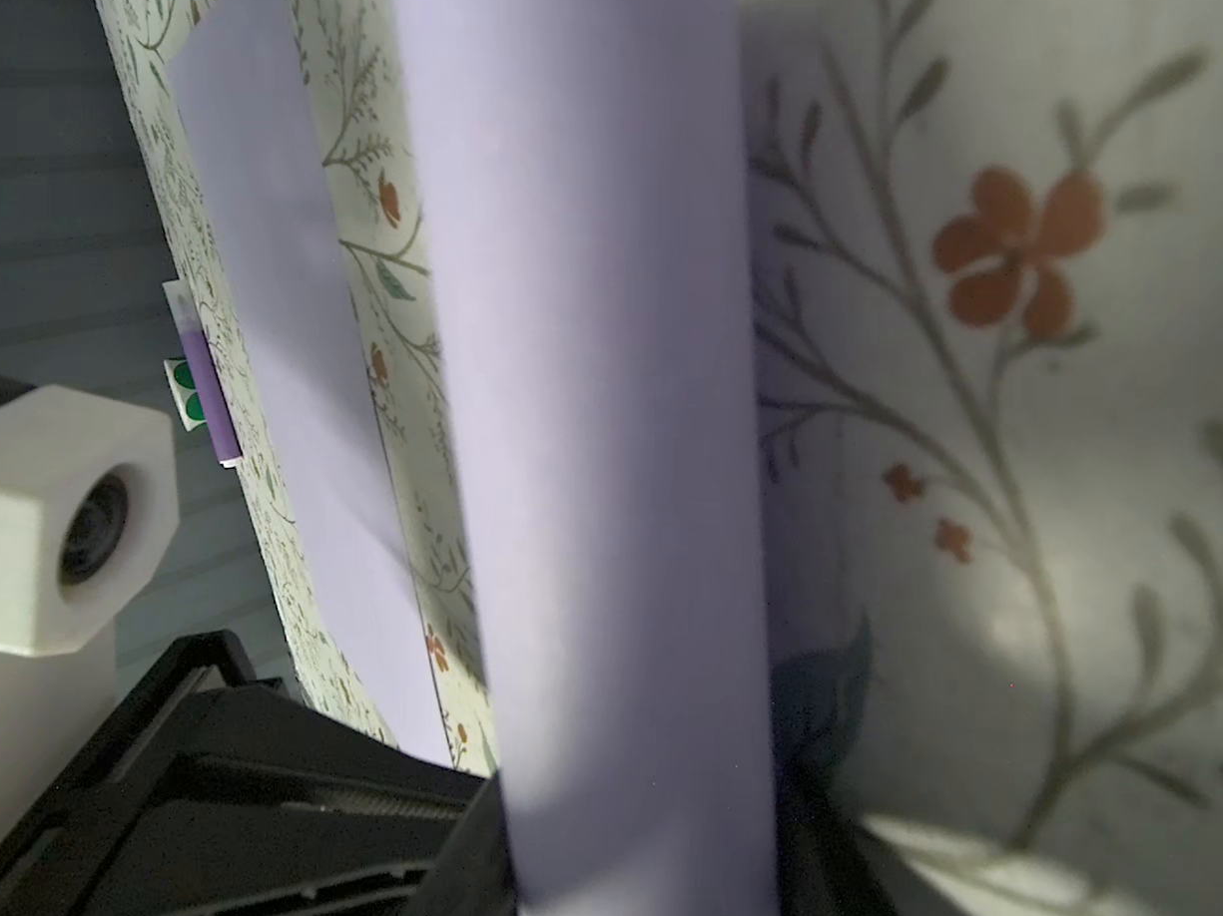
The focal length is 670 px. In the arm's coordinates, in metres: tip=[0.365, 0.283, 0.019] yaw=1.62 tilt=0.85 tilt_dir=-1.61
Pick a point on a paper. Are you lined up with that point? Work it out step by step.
Paper: at (311, 317)
Going straight down, the gripper lands at: (740, 742)
Error right in the image ≈ -0.204 m
Error up in the image ≈ 0.023 m
Image right, in the arm's axes = (cos(yaw), sin(yaw)) = (cos(1.62), sin(1.62)) = (-0.049, 0.999)
Image up, in the arm's axes = (-sin(yaw), cos(yaw)) = (-0.999, -0.049)
Move = error right × image right + error up × image up = -0.204 × (-0.049, 0.999) + 0.023 × (-0.999, -0.049) = (-0.013, -0.205) m
New position = tip + move = (0.365, 0.283) + (-0.013, -0.205) = (0.352, 0.078) m
Length of the move = √((-0.013)² + (-0.205)²) = 0.205 m
Lined up (within 0.02 m)? 0.205 ≥ 0.02, so no
